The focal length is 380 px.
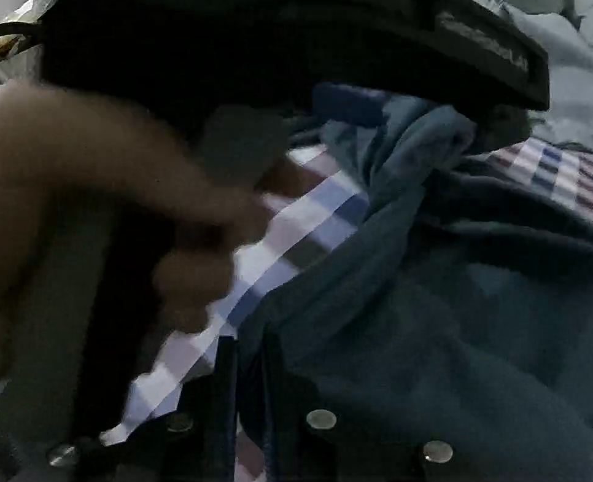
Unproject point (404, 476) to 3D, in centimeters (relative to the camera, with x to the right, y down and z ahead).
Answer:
(2.4, 4.8, 6.5)

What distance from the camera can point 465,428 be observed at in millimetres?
138

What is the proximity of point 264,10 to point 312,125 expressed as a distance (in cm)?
24.7

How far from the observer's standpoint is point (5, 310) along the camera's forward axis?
7.1 centimetres

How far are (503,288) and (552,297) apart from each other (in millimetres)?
30

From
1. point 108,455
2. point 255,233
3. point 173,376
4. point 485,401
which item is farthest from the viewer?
point 173,376

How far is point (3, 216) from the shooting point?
61mm

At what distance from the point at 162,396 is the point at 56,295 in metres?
0.15

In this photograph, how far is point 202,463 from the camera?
0.229ft

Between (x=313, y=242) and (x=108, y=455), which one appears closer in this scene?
(x=108, y=455)

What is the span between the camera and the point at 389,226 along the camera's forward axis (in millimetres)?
169

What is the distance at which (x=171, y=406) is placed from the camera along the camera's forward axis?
0.20 meters

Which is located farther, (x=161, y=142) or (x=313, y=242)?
(x=313, y=242)

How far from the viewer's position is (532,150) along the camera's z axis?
364mm

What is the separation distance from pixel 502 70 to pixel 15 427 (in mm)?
163

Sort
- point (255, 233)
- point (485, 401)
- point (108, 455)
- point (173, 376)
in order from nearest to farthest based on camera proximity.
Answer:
point (108, 455) < point (255, 233) < point (485, 401) < point (173, 376)

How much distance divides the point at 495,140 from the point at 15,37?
61.26 inches

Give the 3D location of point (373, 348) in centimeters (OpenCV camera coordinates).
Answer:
(3.7, 5.0, 16.9)

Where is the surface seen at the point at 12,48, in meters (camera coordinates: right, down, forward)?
(-1.022, -0.739, 0.969)

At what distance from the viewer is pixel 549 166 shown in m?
0.33

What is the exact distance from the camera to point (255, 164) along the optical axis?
0.10m

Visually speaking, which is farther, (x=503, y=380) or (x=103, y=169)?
(x=503, y=380)
